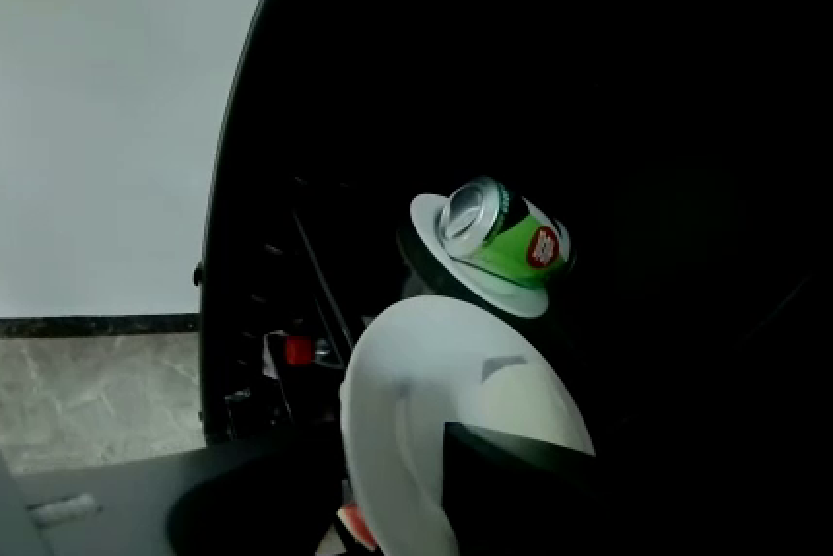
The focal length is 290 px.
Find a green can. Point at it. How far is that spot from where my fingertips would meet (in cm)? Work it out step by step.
Where the fingertips would meet: pixel (380, 424), depth: about 10.7 cm
Green can: pixel (494, 230), depth: about 19.4 cm
Forward = object depth - fingertip depth = 19.4 - 10.7 = 8.7 cm
Right of the fingertips: about 7.2 cm
Down from the fingertips: about -9.2 cm
Straight-line distance = sqrt(forward^2 + right^2 + down^2) = sqrt(8.7^2 + 7.2^2 + (-9.2)^2) = 14.6 cm
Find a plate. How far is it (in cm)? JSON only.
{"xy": [527, 302], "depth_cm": 22.4}
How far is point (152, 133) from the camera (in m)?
0.35
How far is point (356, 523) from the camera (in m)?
0.23
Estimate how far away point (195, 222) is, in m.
0.50
